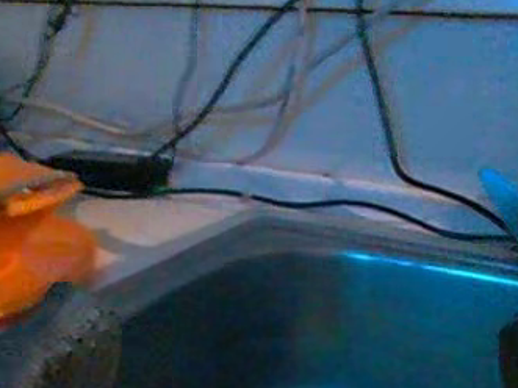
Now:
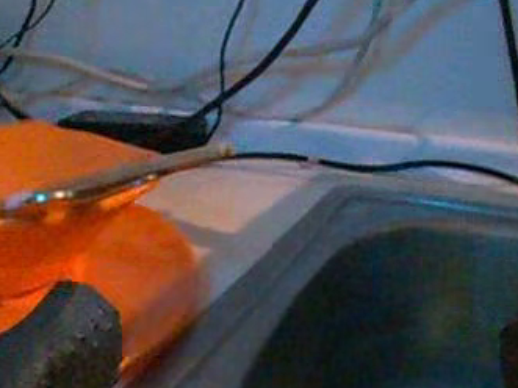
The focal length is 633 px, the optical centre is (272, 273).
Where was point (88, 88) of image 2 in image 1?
[80, 132]
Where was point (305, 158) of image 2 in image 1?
[240, 194]
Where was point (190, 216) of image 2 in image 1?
[121, 233]
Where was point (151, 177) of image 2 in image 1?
[24, 190]
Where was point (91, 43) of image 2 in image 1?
[81, 95]
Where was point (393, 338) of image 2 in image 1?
[282, 342]
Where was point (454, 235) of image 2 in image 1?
[335, 259]
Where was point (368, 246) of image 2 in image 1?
[257, 263]
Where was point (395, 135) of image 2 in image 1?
[313, 177]
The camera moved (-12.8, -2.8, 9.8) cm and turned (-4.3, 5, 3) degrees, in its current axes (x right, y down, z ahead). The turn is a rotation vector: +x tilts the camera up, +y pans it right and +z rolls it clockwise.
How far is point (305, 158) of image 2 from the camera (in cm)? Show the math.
Match in image 1: (240, 194)
Lens distortion: small
With the camera's turn undone = (240, 194) rotated by (4.3, -5, -3) degrees = (178, 148)
Parallax in x = 178 - 305 = -127 px
Pixels from centre = 178 - 272 = -94 px
Depth = (focal length * move right - pixels from centre * move ahead) / parallax = (633 * (-12.8) - (-94) * 9.8) / (-127) = (-8102.4 - (-921.2)) / (-127) = -7181.2 / (-127) = 56.5 cm
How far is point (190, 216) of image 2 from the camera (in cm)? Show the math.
Match in image 1: (121, 233)
Lens distortion: small
With the camera's turn undone = (121, 233) rotated by (4.3, -5, -3) degrees = (57, 193)
Parallax in x = 57 - 190 = -133 px
Pixels from centre = 57 - 272 = -215 px
Depth = (focal length * move right - pixels from centre * move ahead) / parallax = (633 * (-12.8) - (-215) * 9.8) / (-133) = (-8102.4 - (-2107)) / (-133) = -5995.4 / (-133) = 45.1 cm
